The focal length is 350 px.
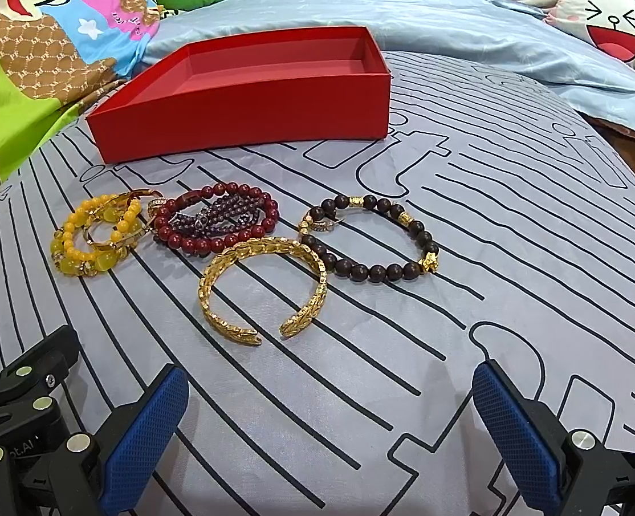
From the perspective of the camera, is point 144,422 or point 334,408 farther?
point 334,408

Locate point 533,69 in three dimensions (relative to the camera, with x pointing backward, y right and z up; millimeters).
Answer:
(-463, 368, 330)

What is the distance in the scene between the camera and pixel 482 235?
176 millimetres

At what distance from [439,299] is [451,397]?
47mm

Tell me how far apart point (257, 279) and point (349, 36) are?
0.36m

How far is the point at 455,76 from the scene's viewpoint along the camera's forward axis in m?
0.36

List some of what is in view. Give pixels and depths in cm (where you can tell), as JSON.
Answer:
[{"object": "gold cuff", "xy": [263, 285], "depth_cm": 16.4}, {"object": "striped sheet", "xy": [529, 251], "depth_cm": 16.5}, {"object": "dark bead bracelet", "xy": [375, 243]}, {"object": "red bead bracelet", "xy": [217, 223]}]

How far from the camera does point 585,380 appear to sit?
0.11 metres

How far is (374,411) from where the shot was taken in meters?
0.12

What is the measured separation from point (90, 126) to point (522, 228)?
1.054 ft

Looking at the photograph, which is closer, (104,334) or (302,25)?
(104,334)

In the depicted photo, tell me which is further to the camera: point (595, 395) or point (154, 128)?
point (154, 128)

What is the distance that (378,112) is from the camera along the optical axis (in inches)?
8.95

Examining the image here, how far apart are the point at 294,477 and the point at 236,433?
0.03 meters

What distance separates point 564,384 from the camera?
0.373 ft

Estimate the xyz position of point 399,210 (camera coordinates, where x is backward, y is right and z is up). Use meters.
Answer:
(-0.186, 0.044, 0.026)

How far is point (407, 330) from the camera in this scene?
0.14 meters

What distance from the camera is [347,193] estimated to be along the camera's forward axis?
207 millimetres
